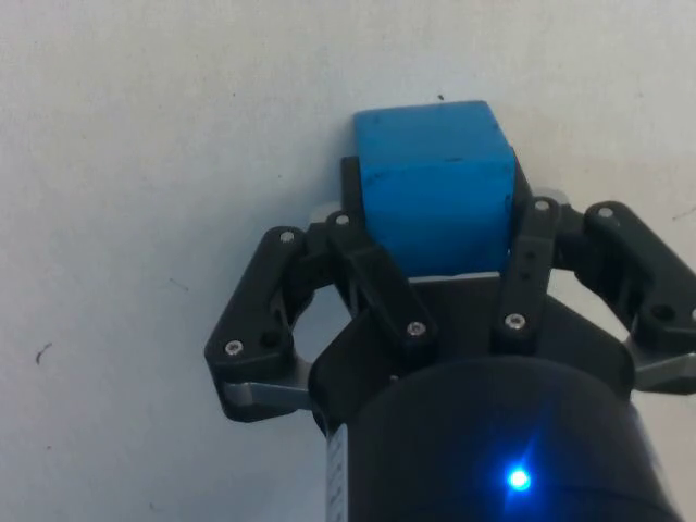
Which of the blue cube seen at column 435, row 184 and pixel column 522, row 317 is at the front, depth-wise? pixel column 522, row 317
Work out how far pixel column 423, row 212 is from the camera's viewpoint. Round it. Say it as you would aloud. twenty centimetres
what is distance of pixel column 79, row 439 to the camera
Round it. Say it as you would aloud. thirty-five centimetres
